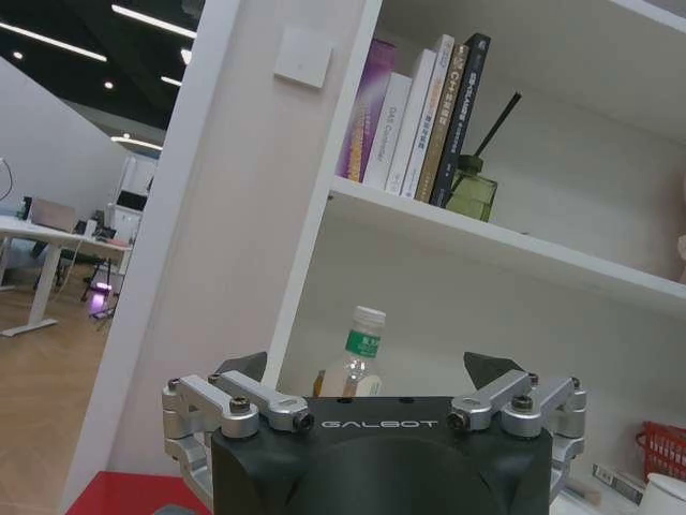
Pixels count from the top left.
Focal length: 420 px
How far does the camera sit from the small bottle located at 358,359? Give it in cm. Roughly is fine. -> 52 centimeters.
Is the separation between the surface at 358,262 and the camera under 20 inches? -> No.
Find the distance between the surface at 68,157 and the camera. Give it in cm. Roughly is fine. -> 523 centimeters.
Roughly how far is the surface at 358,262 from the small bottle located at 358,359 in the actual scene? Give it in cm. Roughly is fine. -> 25 centimeters.
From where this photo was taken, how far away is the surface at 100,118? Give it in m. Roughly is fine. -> 5.38 meters.
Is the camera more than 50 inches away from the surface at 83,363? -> Yes.
